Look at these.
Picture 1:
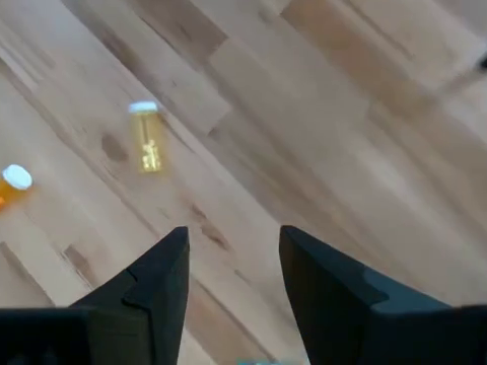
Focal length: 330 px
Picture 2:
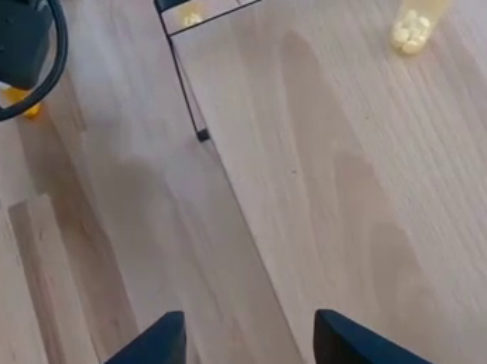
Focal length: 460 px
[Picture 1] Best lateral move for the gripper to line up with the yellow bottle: left.
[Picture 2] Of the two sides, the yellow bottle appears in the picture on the right.
